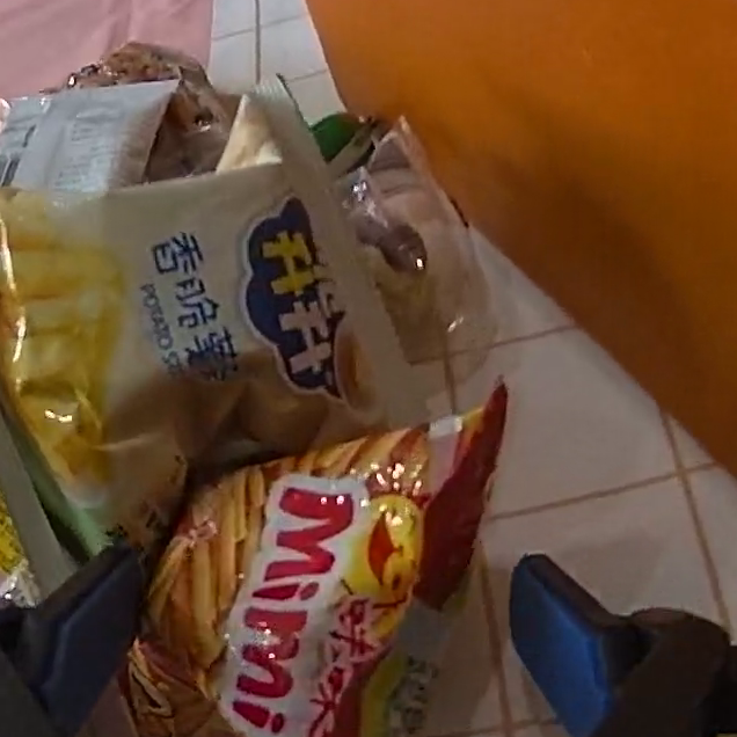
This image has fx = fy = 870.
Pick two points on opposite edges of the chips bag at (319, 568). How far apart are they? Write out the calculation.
True span ≈ 5.6 cm
Edges: (176, 531), (460, 605)
Span in the image = √((460 - 176)² + (605 - 531)²) = 293 px
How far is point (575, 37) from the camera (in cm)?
14.3
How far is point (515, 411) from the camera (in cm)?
21.5
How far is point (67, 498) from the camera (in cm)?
16.5
